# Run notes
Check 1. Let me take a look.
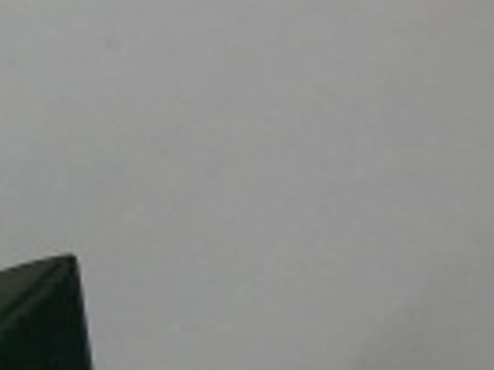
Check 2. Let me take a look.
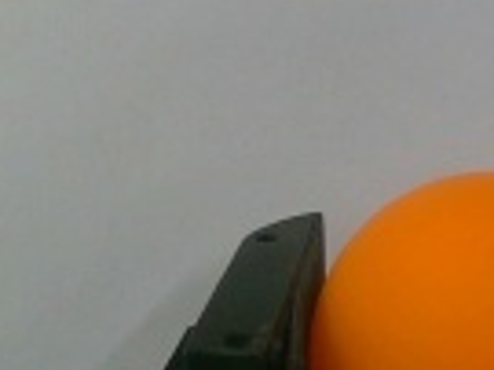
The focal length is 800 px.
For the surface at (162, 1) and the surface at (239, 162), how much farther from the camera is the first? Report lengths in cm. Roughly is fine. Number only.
2

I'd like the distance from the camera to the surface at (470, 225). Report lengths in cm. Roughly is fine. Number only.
7

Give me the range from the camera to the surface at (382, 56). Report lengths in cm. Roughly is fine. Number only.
14

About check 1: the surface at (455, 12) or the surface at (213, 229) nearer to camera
surface at (213, 229)

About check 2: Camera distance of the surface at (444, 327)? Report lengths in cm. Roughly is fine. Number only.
6

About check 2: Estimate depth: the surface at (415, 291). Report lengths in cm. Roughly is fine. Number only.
6

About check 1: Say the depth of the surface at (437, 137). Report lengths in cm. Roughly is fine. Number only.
21

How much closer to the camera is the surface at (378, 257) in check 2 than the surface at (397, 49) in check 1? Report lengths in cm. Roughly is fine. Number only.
16

